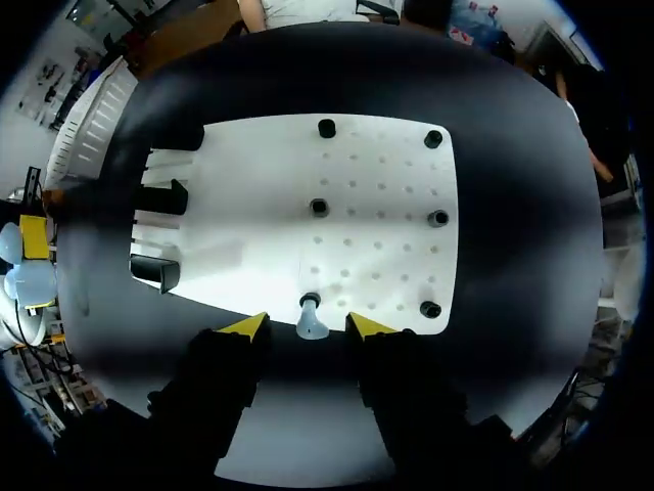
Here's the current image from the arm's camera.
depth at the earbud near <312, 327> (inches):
4
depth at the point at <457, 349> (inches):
5
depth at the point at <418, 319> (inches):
5
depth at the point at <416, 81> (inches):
6
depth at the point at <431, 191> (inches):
5
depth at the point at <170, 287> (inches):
5
